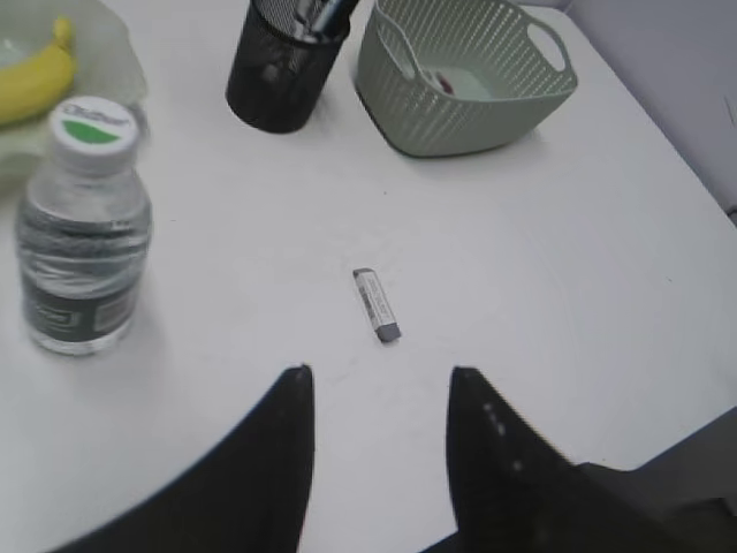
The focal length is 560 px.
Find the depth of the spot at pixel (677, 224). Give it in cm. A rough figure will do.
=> 68
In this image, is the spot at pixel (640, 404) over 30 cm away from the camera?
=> Yep.
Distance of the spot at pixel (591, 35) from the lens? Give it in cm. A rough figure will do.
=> 86
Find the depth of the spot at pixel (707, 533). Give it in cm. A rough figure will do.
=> 43
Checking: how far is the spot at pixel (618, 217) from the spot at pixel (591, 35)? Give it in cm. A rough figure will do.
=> 37
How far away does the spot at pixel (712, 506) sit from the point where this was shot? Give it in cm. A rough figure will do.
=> 45
